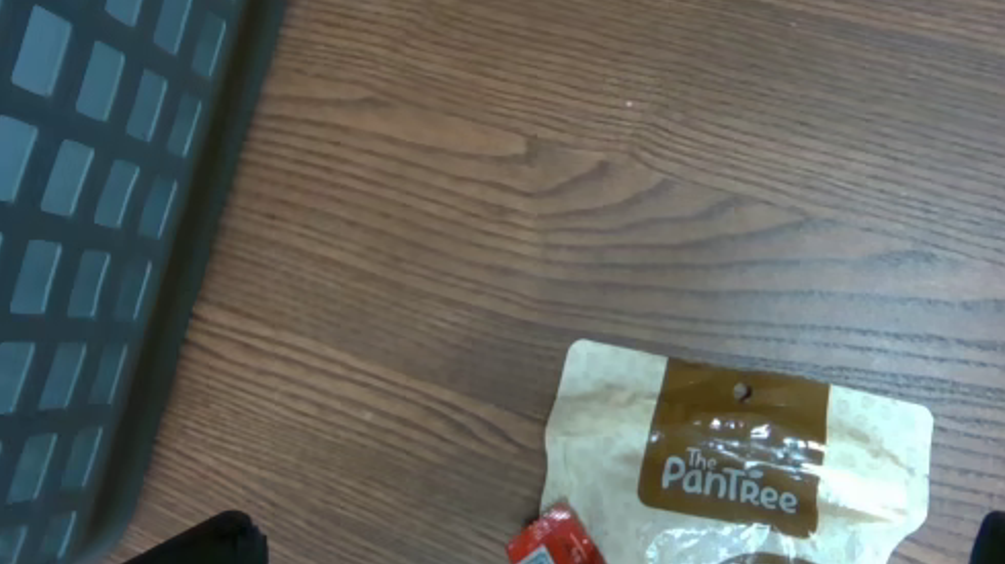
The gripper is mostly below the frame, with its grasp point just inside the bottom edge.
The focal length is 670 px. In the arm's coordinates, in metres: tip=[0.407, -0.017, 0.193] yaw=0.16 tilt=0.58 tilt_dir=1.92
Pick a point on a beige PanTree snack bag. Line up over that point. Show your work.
Beige PanTree snack bag: pixel (737, 476)
Where the gripper would land: (659, 447)
Offset right in the image: about 0.032 m
Offset up in the image: about -0.011 m
Image right, in the arm's axes = (cos(yaw), sin(yaw)) = (cos(0.16), sin(0.16)) = (0.987, 0.159)
Image up, in the arm's axes = (-sin(yaw), cos(yaw)) = (-0.159, 0.987)
Move = offset right * image right + offset up * image up = 0.032 * (0.987, 0.159) + (-0.011) * (-0.159, 0.987) = (0.033, -0.006) m
Target = tip + move = (0.407, -0.017) + (0.033, -0.006) = (0.440, -0.023) m
Distance to move = sqrt(0.033^2 + (-0.006)^2) = 0.034 m
Lined up to begin with (within 0.02 m)? 0.034 >= 0.02, so no
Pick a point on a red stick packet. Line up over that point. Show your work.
Red stick packet: pixel (554, 556)
Where the gripper would land: (659, 447)
Offset right in the image: about -0.044 m
Offset up in the image: about -0.046 m
Image right, in the arm's axes = (cos(yaw), sin(yaw)) = (cos(0.16), sin(0.16)) = (0.987, 0.159)
Image up, in the arm's axes = (-sin(yaw), cos(yaw)) = (-0.159, 0.987)
Move = offset right * image right + offset up * image up = -0.044 * (0.987, 0.159) + (-0.046) * (-0.159, 0.987) = (-0.036, -0.052) m
Target = tip + move = (0.407, -0.017) + (-0.036, -0.052) = (0.371, -0.069) m
Distance to move = sqrt((-0.036)^2 + (-0.052)^2) = 0.063 m
Lined up to begin with (within 0.02 m)? 0.063 >= 0.02, so no
